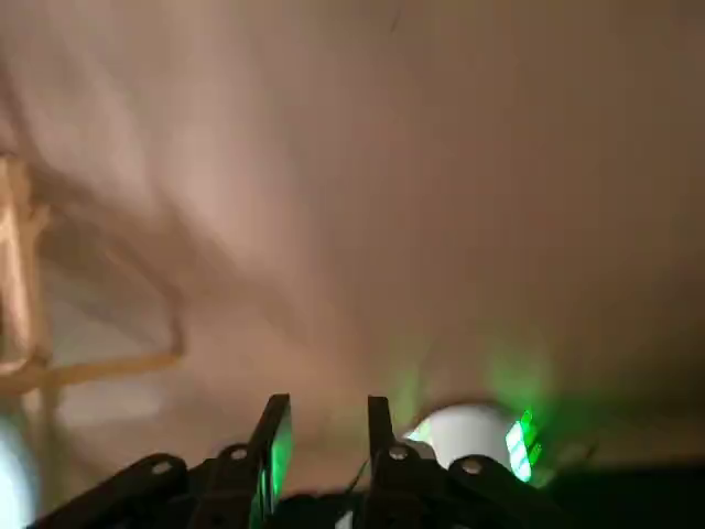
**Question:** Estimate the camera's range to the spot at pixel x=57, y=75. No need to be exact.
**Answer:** 33 cm.

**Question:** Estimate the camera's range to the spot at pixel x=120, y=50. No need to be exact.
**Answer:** 32 cm.

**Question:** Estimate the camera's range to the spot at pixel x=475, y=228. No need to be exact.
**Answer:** 41 cm.

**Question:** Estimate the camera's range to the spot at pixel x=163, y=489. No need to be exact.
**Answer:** 10 cm.

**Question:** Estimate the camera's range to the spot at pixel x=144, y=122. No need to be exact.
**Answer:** 35 cm.

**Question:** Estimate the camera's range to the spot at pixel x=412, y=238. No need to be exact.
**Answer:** 42 cm.

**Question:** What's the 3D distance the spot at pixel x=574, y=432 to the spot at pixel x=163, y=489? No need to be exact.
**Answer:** 71 cm.

